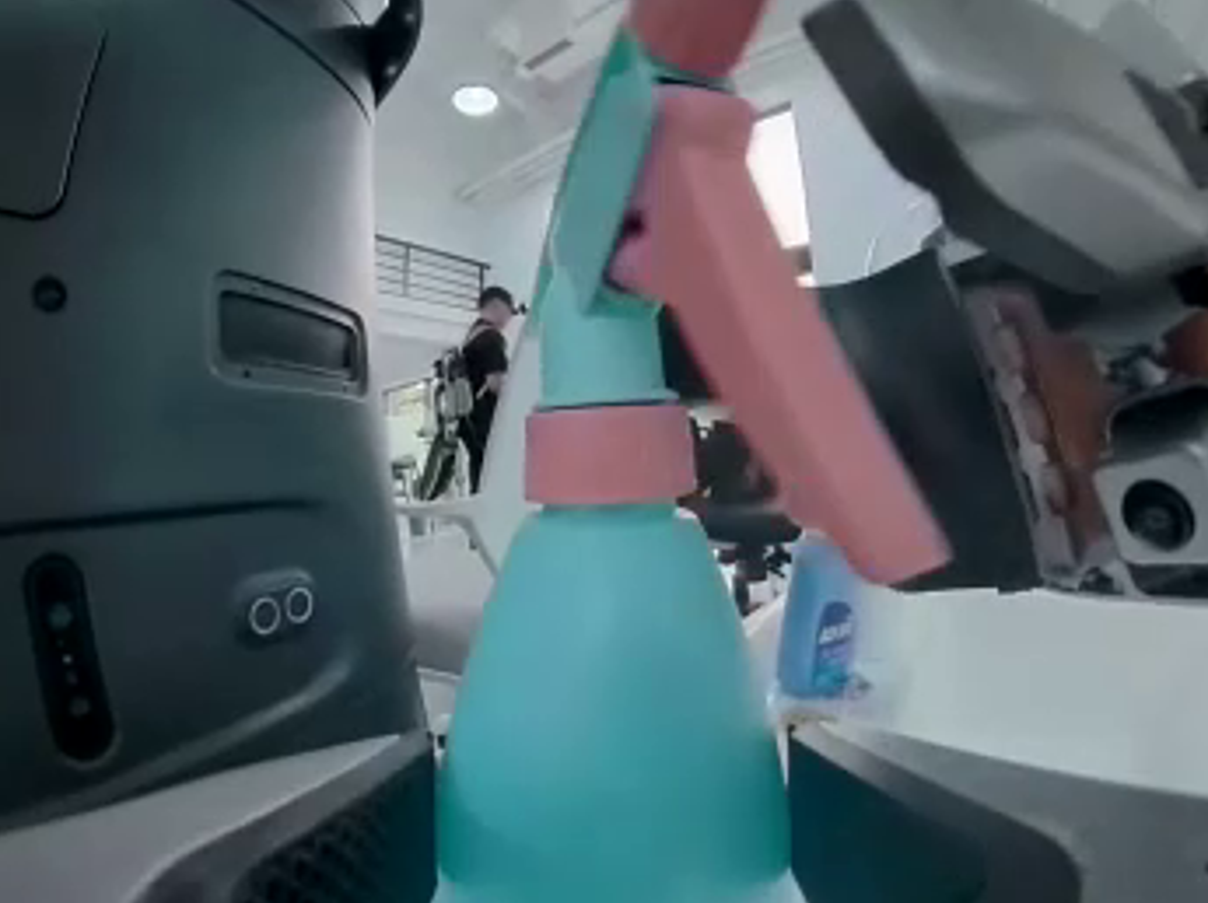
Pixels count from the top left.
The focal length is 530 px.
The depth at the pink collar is 8 centimetres.
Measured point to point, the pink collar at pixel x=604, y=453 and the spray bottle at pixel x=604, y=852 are 6 centimetres apart.
